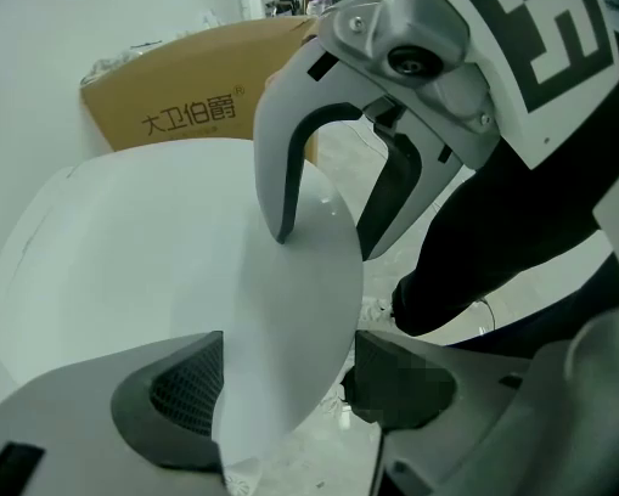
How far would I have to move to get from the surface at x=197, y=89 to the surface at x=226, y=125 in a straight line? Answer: 0.142m.
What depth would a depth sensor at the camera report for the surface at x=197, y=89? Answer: 0.363m.
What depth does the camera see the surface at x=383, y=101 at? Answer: 0.070m.
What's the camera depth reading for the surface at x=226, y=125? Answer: 0.476m.
